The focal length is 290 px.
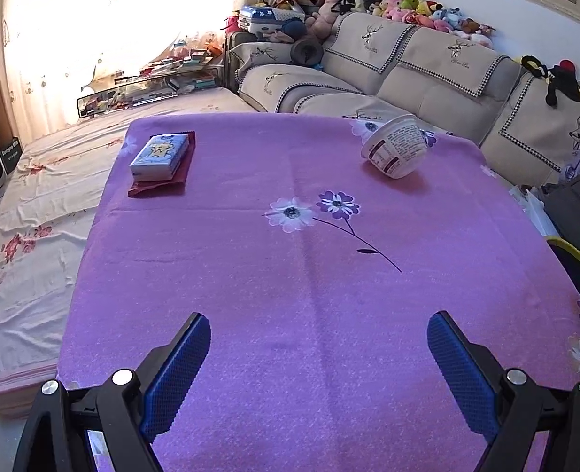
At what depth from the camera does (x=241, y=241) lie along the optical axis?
10.31 inches

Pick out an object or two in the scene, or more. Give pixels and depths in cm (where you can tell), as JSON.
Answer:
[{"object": "white printed tub", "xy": [395, 146], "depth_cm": 30.1}, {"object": "purple flowered tablecloth", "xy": [318, 282], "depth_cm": 23.7}, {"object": "bed", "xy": [36, 230]}, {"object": "small blue box", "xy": [161, 155], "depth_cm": 30.6}]

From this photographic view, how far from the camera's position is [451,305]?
227 millimetres

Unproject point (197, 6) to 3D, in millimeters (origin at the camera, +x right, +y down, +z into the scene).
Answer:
(-888, -2030, 1879)

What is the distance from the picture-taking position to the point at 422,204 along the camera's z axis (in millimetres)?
332

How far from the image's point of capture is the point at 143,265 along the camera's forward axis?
23.2 cm

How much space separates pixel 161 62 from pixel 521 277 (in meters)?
2.735

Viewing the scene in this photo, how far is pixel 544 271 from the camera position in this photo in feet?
0.876

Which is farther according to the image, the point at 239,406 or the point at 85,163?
the point at 85,163

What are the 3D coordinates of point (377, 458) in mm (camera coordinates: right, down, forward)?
(52, 142, 138)

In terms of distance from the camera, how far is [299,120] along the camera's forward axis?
1.412 ft

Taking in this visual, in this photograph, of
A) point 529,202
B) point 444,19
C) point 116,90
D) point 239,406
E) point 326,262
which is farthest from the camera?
point 116,90

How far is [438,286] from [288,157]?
244 millimetres

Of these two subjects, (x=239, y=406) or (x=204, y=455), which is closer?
(x=204, y=455)

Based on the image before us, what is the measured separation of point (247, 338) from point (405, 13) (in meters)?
2.067

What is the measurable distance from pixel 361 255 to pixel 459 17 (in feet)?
5.989

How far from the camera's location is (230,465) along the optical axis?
0.429 ft

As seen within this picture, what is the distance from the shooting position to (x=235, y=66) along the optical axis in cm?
195.5
